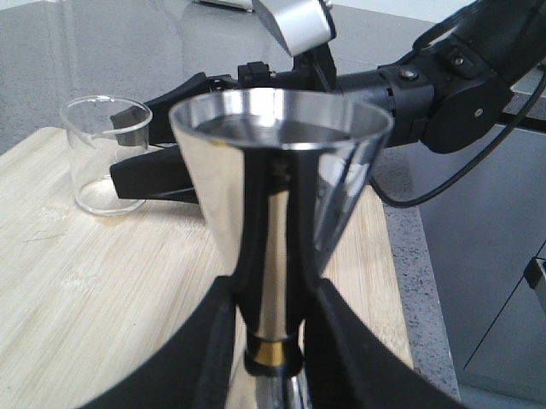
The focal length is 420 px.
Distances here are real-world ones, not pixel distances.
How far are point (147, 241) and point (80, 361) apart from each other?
0.261ft

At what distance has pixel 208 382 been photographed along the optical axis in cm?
6.9

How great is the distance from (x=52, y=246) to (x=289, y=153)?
0.210 metres

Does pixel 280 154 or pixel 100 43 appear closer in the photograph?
pixel 280 154

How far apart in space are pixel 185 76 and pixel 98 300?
392 millimetres

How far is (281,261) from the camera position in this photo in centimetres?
9.0

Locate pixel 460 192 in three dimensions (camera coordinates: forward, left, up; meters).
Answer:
(0.816, -0.360, -0.011)

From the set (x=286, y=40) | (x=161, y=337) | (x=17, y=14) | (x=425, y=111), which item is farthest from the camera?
(x=17, y=14)

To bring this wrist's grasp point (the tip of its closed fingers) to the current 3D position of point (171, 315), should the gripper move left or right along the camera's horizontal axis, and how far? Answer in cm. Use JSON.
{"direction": "left", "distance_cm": 4.9}

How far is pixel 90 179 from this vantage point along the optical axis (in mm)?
269

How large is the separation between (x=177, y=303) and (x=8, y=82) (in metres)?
0.372

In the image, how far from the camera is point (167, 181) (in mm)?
245

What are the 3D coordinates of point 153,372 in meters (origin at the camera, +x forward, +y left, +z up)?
(0.070, 0.020, -0.030)

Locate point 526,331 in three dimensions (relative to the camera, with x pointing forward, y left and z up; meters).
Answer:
(0.948, -0.566, -0.323)

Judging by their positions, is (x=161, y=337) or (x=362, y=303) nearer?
(x=161, y=337)

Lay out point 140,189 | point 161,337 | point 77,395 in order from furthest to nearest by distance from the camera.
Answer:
point 140,189 > point 161,337 > point 77,395

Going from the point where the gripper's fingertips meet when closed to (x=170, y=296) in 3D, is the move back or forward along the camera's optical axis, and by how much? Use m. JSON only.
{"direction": "forward", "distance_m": 0.100}

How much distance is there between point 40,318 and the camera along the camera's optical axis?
0.196 metres

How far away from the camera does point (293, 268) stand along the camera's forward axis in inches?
3.64

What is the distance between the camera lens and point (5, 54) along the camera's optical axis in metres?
0.515

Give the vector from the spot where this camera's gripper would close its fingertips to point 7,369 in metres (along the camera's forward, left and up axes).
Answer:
(0.057, 0.109, -0.042)

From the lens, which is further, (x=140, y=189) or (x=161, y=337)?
(x=140, y=189)

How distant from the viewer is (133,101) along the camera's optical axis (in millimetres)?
263

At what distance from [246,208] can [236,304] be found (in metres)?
0.035

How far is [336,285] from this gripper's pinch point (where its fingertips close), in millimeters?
131

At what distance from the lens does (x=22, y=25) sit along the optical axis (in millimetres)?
618

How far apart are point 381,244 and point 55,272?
193 millimetres
